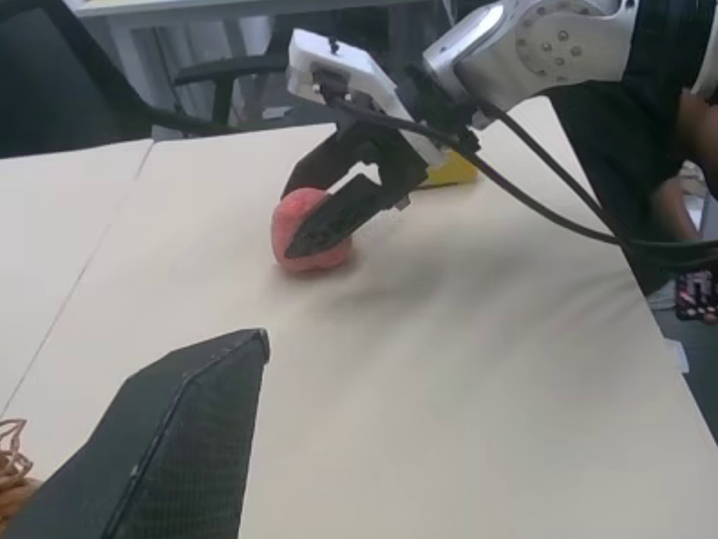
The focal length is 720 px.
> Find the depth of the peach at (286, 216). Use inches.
19.0 in.
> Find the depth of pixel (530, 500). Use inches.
12.6 in.
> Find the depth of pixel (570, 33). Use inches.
15.0 in.
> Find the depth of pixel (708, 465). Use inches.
12.5 in.
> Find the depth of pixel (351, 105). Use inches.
16.8 in.
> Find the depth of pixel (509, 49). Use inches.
15.8 in.
